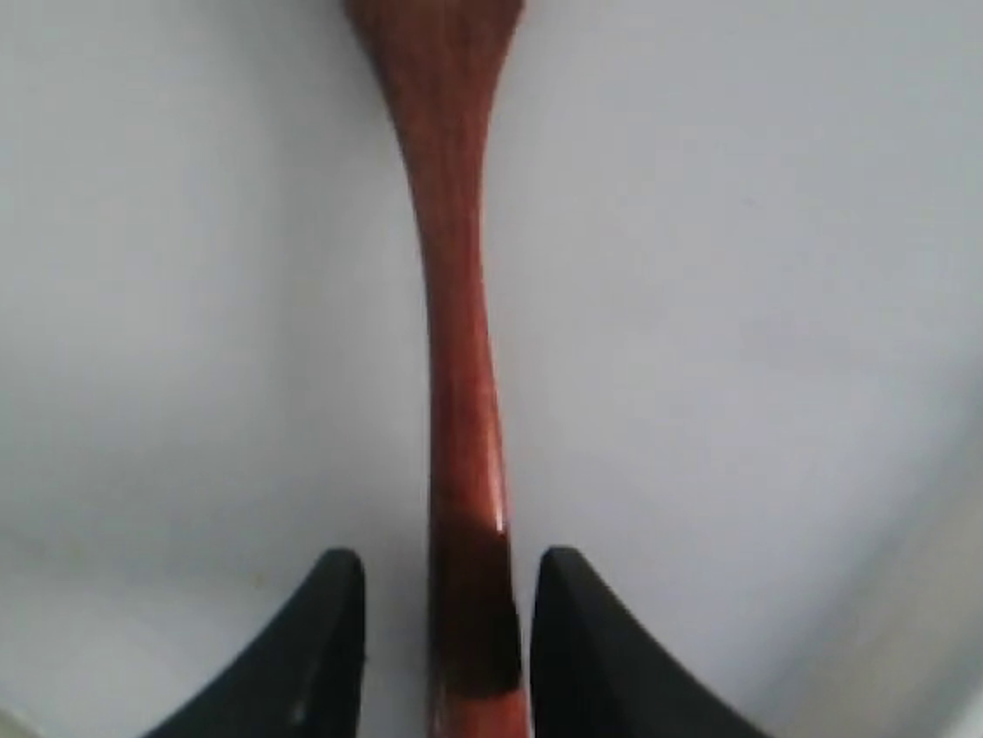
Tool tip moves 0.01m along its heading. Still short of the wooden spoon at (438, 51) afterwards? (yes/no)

yes

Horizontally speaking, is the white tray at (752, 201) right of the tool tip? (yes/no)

yes

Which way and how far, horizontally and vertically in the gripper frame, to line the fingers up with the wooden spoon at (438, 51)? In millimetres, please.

left by 2mm / up by 73mm

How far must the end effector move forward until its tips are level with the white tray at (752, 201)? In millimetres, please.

approximately 26mm

